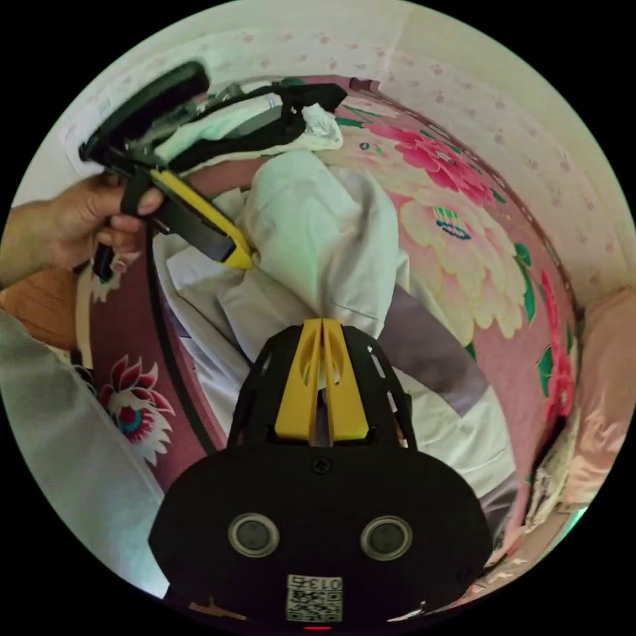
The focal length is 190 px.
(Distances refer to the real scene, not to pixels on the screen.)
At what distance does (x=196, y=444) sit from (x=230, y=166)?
0.47 m

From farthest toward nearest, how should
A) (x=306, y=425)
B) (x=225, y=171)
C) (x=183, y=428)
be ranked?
1. (x=225, y=171)
2. (x=183, y=428)
3. (x=306, y=425)

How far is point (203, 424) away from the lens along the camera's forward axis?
0.17 m

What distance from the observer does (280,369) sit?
0.08m

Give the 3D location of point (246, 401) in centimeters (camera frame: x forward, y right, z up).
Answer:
(6.9, -3.0, -3.1)

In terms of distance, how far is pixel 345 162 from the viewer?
0.32 metres

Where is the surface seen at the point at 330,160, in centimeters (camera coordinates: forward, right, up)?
(31.0, 2.3, 35.0)

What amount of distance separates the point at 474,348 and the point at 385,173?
0.40 meters

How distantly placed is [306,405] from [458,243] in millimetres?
409

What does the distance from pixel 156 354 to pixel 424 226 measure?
46.7cm

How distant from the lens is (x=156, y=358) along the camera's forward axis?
175mm

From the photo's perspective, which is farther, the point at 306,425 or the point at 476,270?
the point at 476,270

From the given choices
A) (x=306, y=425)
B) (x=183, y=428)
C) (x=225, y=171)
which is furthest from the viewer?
(x=225, y=171)

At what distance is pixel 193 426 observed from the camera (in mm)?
163

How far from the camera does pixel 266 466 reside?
0.04 meters

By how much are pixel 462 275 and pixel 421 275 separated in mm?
102

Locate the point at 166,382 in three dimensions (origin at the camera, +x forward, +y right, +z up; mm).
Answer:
(171, -181, -68)

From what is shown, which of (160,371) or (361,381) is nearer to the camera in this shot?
(361,381)

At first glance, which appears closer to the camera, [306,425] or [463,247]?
[306,425]

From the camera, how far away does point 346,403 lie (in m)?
0.07

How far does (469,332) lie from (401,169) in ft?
1.34

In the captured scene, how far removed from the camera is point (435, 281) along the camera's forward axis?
0.25 m

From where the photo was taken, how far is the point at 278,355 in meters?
0.09
